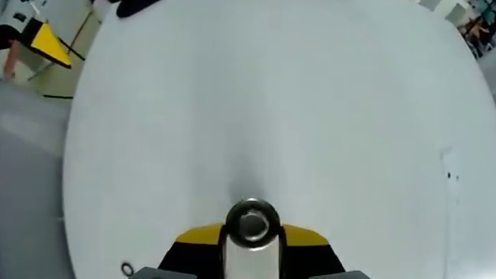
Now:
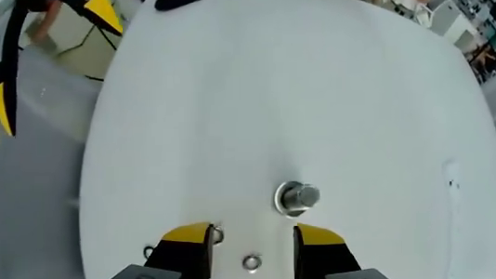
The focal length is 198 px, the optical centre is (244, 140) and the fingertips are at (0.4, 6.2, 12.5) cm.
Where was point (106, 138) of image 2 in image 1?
[79, 156]
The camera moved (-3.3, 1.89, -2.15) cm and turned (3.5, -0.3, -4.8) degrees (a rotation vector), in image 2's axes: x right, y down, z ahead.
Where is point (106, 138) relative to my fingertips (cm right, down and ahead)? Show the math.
In image 1: (79, 156)
Lens distortion: too large to triangulate
Depth ≈ 21.6 cm
Right of the camera ≈ -18.3 cm
Down from the camera ≈ -0.4 cm
Offset = (right, down, depth) - fingertips = (-18.3, -0.4, 21.6) - (0.4, 6.2, 12.5) = (-18.7, -6.6, 9.1) cm
Would the fingertips close on that exact spot? no
